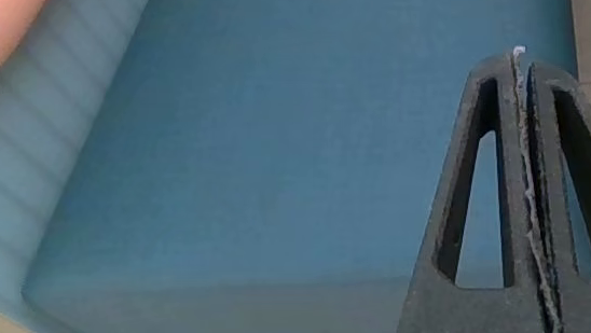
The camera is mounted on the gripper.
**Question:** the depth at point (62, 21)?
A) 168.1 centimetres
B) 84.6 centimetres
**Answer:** B) 84.6 centimetres

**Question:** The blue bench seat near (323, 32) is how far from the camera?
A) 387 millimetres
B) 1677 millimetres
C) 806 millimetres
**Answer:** C) 806 millimetres

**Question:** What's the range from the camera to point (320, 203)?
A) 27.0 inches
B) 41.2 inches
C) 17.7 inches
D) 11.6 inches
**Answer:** A) 27.0 inches

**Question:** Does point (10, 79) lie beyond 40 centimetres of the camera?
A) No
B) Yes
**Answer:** B) Yes

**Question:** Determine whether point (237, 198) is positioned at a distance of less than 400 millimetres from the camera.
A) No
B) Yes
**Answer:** A) No

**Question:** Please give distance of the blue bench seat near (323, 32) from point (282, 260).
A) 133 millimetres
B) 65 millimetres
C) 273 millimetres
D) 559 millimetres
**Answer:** C) 273 millimetres

